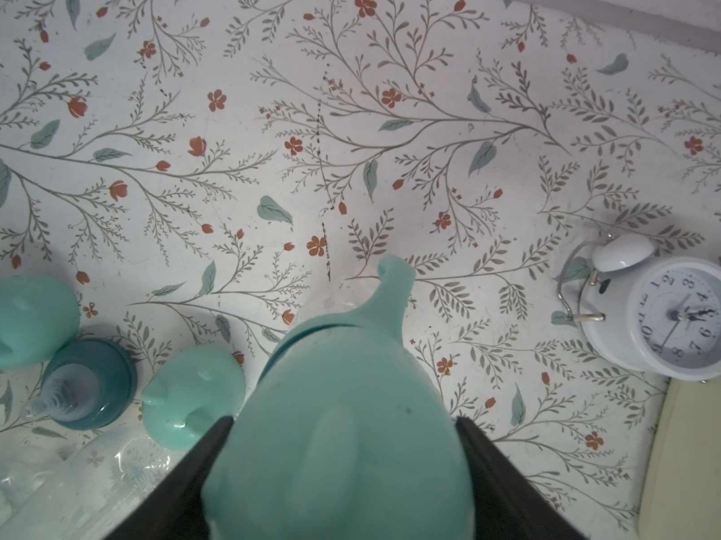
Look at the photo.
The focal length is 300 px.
**Given 200 millimetres, is the spot at column 194, row 466 nearer the camera than that? Yes or no?**
yes

**How much distance separates the camera from the white alarm clock located at column 669, row 318? Answer in a sentence.**
Its depth is about 232 millimetres.

**Checking: how far is the white alarm clock located at column 669, row 318 from the spot at column 96, row 418? Answer in a sentence.**
It comes to 437 millimetres.

**What's the camera's distance to the spot at column 431, row 460? Tell me briefly.**
Close to 75 millimetres.

**depth from camera for the spot at column 502, row 185
Answer in a sentence.**
That's 263 millimetres.

